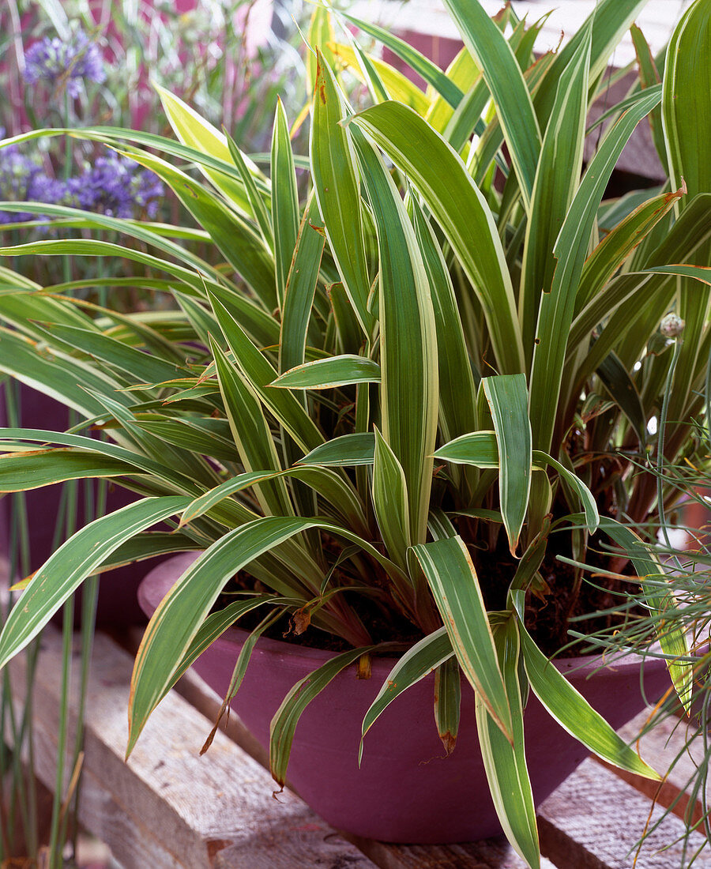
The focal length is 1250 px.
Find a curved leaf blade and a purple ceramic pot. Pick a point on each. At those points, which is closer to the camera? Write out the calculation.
Curved leaf blade: at (467, 622), depth ≈ 82.4 cm
Purple ceramic pot: at (399, 735), depth ≈ 95.1 cm
Depths: 82.4 < 95.1
Answer: curved leaf blade
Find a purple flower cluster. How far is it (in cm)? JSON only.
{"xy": [119, 189], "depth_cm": 136.2}
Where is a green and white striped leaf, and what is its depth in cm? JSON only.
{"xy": [405, 336], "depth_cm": 90.5}
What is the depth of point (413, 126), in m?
0.873
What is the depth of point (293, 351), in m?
0.991
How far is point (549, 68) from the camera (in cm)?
106.4
